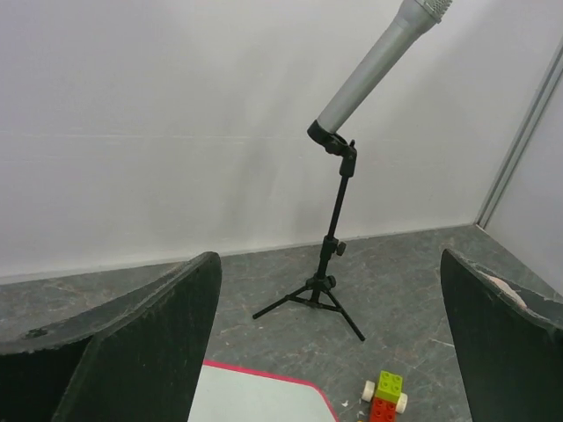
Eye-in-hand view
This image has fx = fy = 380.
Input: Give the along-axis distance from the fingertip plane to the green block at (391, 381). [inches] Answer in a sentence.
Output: In the pointing direction, the distance still to close between the jaws and the green block at (391, 381) is 2.8 in.
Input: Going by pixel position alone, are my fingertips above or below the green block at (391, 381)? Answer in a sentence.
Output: The fingertips appear above the green block at (391, 381) in the photo.
